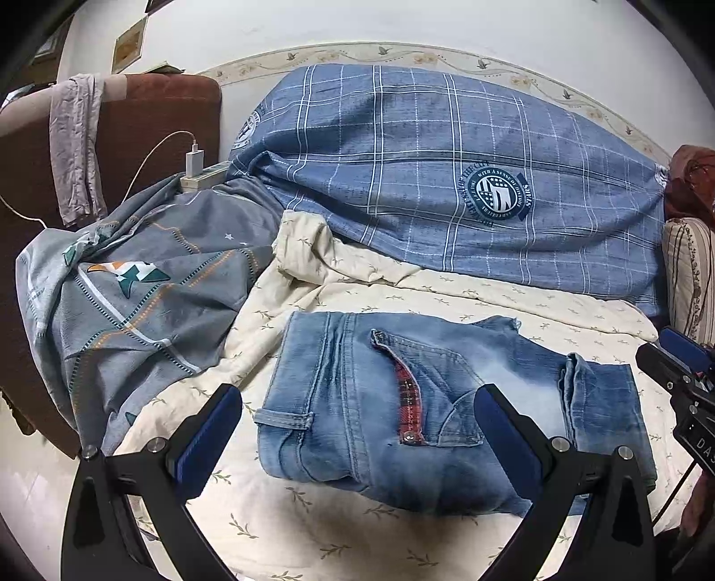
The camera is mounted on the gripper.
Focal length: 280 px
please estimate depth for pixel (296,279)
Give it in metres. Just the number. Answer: 0.414
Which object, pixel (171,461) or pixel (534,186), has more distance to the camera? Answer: pixel (534,186)
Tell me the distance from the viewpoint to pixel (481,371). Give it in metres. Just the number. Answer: 0.257
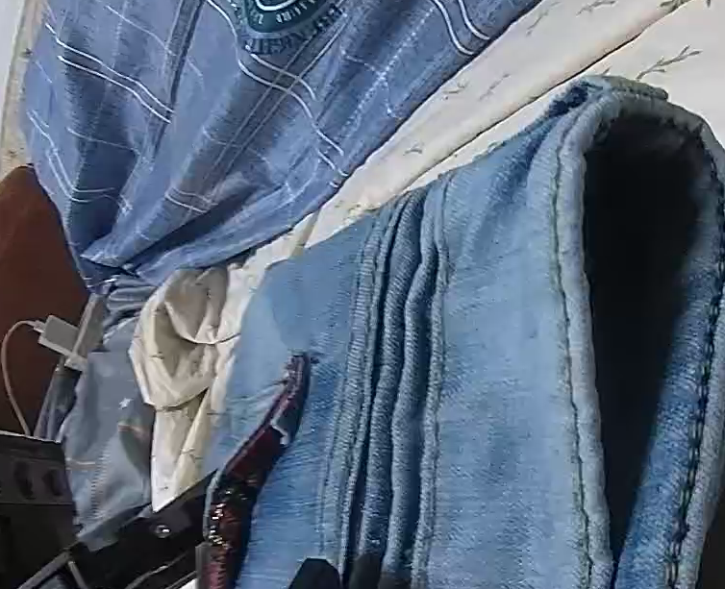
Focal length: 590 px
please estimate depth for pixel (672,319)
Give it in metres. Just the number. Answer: 0.087
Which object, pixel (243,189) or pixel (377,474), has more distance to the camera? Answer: pixel (243,189)
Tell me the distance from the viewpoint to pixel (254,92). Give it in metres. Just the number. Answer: 0.464
